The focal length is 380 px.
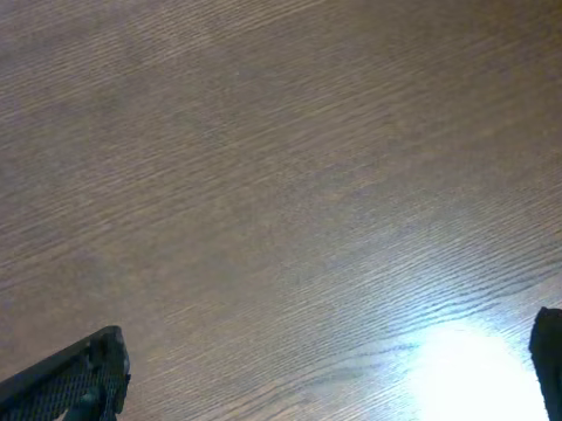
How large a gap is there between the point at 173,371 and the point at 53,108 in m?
0.205

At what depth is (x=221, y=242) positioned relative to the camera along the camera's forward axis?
28.3cm

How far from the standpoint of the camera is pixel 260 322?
0.286 m

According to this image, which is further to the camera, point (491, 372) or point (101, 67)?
point (491, 372)

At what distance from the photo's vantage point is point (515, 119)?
298mm

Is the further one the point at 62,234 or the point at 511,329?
the point at 511,329

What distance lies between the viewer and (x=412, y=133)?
29.2 cm

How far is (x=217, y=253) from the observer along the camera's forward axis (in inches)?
11.15

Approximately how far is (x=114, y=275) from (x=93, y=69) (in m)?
0.146

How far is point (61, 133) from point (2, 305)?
12.5 cm

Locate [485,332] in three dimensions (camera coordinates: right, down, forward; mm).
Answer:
(167, 100, 297)

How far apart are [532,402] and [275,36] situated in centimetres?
36.3

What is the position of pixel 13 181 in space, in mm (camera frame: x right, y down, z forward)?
(-183, -20, 274)

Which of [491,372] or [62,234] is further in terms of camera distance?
[491,372]

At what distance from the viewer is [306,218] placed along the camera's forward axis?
287mm

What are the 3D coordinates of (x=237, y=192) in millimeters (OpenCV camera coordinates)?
(-32, -13, 284)

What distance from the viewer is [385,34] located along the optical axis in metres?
0.290

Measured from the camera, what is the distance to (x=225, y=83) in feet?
0.927

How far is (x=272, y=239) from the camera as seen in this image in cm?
28.6

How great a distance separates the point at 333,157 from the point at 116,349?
0.224 metres

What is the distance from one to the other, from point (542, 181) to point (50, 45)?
39.0cm
